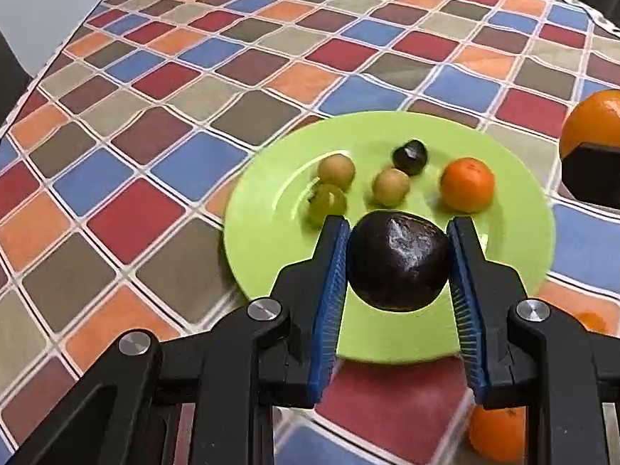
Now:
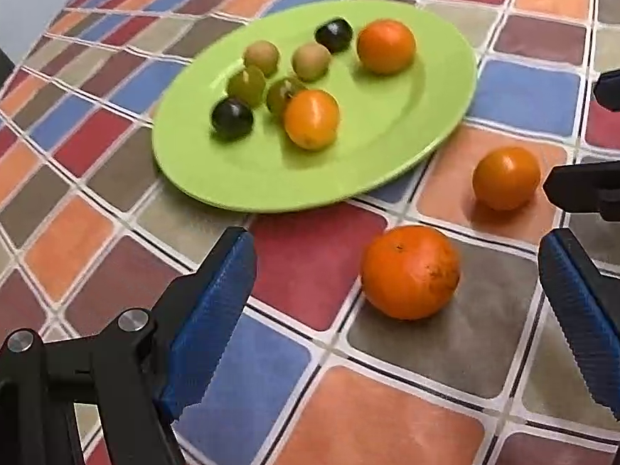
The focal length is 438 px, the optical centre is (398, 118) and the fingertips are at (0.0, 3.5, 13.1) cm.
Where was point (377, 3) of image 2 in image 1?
[444, 119]
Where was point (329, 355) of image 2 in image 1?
out of view
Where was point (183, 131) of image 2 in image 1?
[259, 246]
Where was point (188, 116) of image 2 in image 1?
[262, 227]
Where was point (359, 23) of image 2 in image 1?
[434, 148]
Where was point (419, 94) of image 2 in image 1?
[498, 242]
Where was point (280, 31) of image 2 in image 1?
[350, 138]
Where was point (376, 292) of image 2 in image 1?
[477, 439]
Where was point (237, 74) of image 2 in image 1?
[316, 191]
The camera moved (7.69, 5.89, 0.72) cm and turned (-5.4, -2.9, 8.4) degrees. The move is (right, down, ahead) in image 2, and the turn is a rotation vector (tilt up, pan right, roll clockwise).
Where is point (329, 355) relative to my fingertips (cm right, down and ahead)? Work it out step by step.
Match in image 1: out of view, so can't triangulate
Estimated depth ~ 16.2 cm
Right of the camera ~ -2.9 cm
Down from the camera ~ 9.9 cm
From the fingertips = (right, down, depth) - fingertips = (-2.9, 9.9, 16.2) - (0.0, 3.5, 13.1) = (-2.9, 6.4, 3.1) cm
Is that point where the fingertips would close? no
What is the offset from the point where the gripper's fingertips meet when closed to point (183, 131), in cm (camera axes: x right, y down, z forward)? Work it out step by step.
Match in image 1: (259, 246)
Lens distortion: too large to triangulate
Estimated depth ~ 26.3 cm
Right of the camera ~ -14.1 cm
Down from the camera ~ 0.9 cm
From the fingertips = (right, down, depth) - fingertips = (-14.1, 0.9, 26.3) - (0.0, 3.5, 13.1) = (-14.1, -2.6, 13.2) cm
Is that point where the fingertips would close? no
